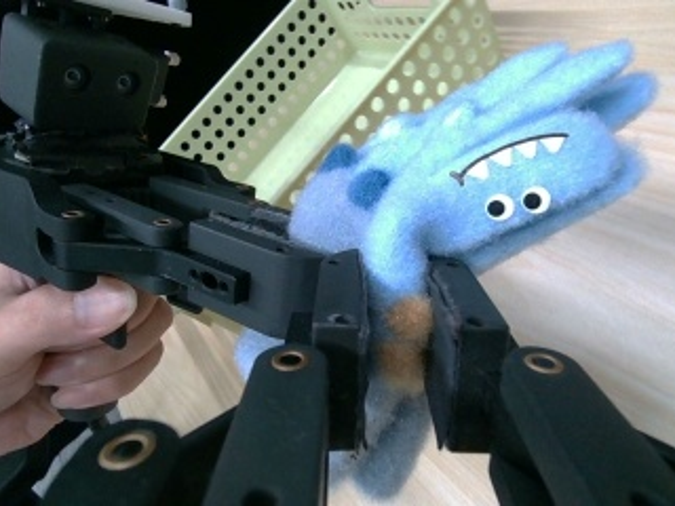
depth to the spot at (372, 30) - 42.3 centimeters
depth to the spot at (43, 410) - 18.5 centimeters
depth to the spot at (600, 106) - 9.4 centimeters
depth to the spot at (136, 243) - 12.4 centimeters
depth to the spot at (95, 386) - 18.5 centimeters
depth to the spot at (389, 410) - 9.1 centimeters
